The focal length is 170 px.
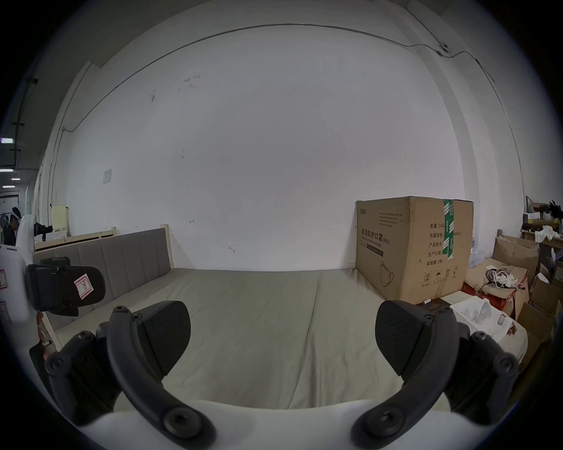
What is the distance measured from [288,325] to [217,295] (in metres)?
0.434

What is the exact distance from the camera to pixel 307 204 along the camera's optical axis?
3.734 feet

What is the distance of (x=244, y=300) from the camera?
756 millimetres

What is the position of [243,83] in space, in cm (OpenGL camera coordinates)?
(-32.6, 120.9, -106.1)

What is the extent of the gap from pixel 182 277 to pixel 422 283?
1.428 meters

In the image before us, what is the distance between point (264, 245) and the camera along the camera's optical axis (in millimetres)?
1177

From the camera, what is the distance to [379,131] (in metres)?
1.042

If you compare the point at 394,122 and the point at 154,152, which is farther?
the point at 154,152

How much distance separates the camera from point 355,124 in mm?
1052

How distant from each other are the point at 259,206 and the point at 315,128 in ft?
2.337

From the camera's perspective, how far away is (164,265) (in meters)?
1.092

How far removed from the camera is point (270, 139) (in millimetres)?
1104

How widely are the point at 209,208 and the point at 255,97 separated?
96.2 cm

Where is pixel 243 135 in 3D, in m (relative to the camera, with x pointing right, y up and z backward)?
(-0.283, 0.671, -1.108)

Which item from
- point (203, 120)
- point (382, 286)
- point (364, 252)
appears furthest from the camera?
point (203, 120)

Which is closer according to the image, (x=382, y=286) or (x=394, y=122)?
(x=382, y=286)

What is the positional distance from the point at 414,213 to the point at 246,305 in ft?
2.722

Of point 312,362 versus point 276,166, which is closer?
point 312,362

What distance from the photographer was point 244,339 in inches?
18.76

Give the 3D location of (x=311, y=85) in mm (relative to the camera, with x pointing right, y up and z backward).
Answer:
(245, 1150, -1036)

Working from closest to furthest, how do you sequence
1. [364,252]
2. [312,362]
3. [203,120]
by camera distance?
[312,362]
[364,252]
[203,120]

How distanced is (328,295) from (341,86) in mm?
1564

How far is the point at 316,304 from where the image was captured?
27.40 inches
